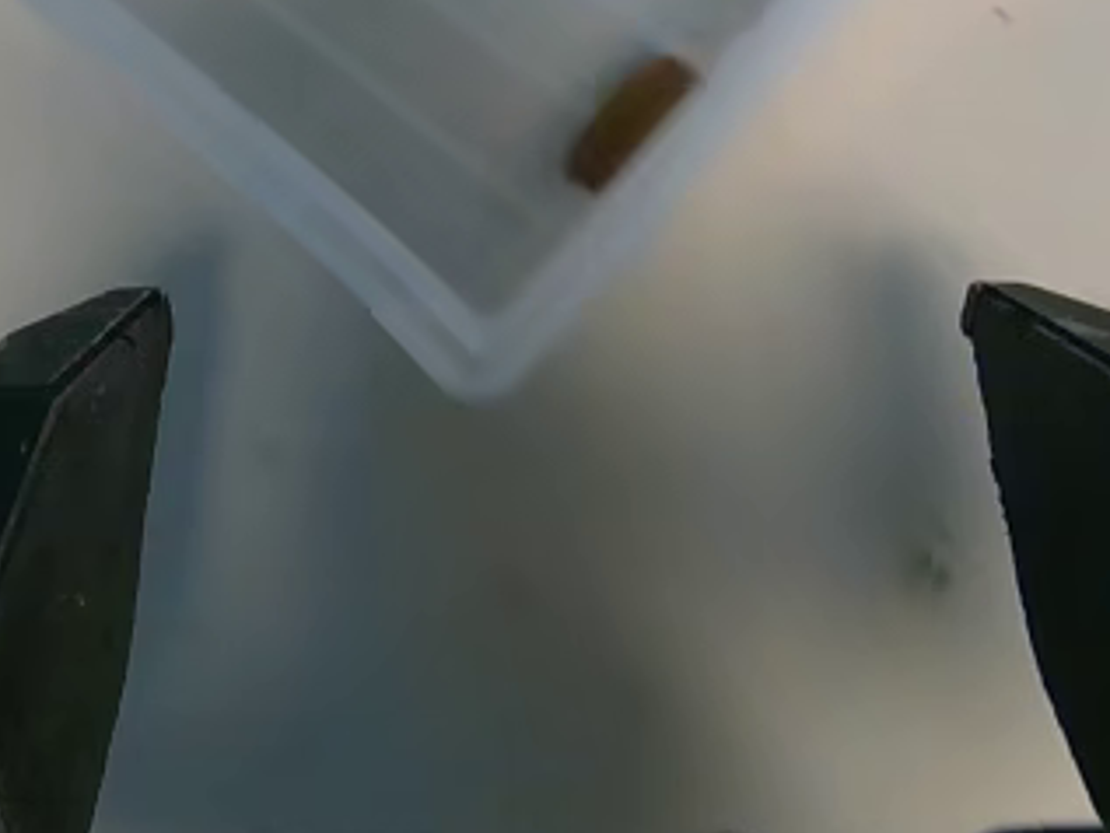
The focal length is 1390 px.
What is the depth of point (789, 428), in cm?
14.7
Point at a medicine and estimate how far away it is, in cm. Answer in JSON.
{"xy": [625, 117], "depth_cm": 16.3}
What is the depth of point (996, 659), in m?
0.135
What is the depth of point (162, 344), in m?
0.129
